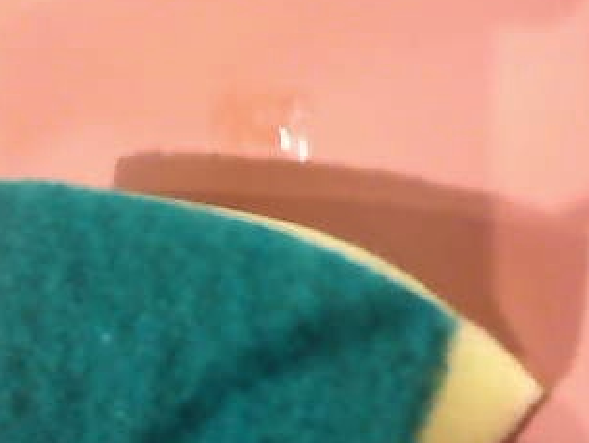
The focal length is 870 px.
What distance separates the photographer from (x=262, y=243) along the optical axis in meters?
0.104

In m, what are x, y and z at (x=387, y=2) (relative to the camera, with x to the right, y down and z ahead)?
(0.012, -0.029, 0.116)

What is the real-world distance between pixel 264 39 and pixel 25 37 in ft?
0.155

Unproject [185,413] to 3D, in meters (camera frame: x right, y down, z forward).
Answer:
(-0.013, 0.023, 0.105)

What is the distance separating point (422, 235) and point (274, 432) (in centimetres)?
3.1

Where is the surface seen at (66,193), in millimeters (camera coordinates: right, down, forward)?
(-30, -4, 116)

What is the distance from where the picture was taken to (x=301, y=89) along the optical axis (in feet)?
0.397

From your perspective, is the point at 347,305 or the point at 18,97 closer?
the point at 347,305

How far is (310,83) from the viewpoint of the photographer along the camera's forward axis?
0.120 metres

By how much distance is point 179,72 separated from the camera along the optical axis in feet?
0.432

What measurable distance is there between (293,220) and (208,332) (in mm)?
23

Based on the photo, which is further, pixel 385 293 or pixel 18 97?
pixel 18 97

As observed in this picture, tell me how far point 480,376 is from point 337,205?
0.031 m

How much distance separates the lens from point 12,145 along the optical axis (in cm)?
14.7

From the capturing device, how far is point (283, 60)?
123 mm

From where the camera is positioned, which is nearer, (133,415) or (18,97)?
(133,415)

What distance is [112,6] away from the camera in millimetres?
140

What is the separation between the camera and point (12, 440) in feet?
0.372

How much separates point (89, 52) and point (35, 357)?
0.053m

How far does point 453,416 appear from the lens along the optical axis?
0.096 m

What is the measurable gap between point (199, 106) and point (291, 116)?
0.016m
